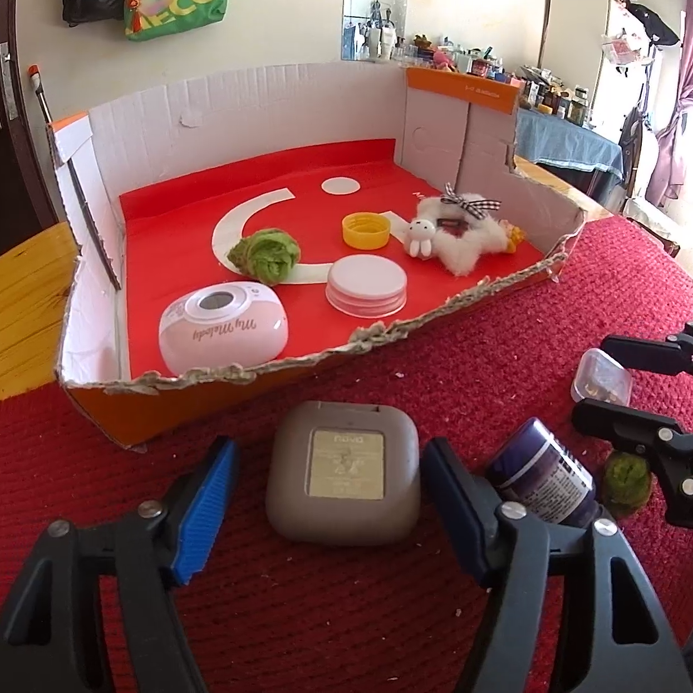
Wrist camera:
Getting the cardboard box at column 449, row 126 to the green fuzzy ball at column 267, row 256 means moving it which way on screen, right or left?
left
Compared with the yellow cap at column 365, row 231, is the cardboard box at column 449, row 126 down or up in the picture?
up
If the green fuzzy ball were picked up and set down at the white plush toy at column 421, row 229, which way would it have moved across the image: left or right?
right
